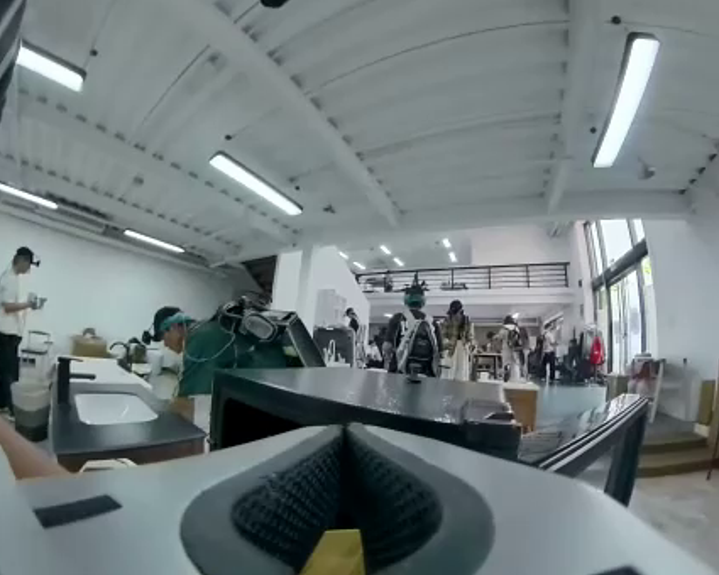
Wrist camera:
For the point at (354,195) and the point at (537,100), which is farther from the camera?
point at (354,195)

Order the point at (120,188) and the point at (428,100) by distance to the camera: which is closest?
point at (428,100)

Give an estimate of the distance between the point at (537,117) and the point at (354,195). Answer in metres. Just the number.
2.29

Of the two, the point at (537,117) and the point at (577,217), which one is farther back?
point at (577,217)

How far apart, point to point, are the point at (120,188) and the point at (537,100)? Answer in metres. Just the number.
5.41

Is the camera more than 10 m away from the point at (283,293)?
No.

